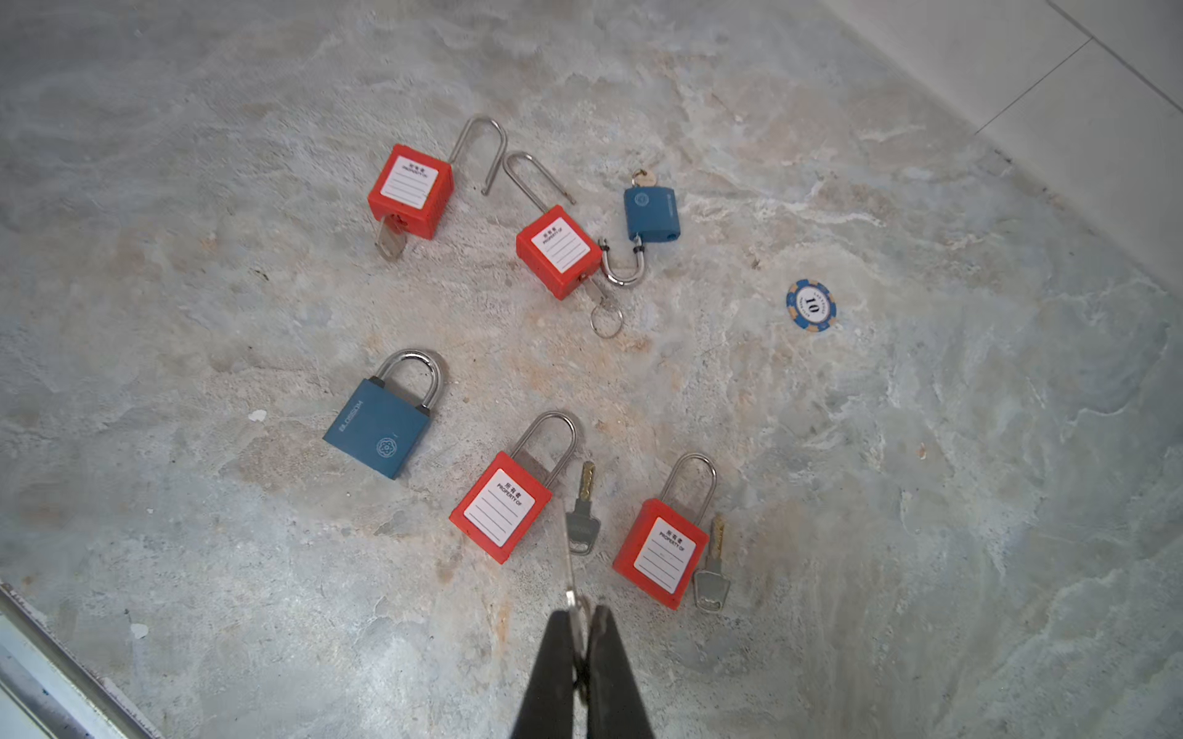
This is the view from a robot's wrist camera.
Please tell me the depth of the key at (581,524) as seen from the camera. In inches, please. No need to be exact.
10 inches
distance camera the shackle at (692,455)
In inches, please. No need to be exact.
11 inches
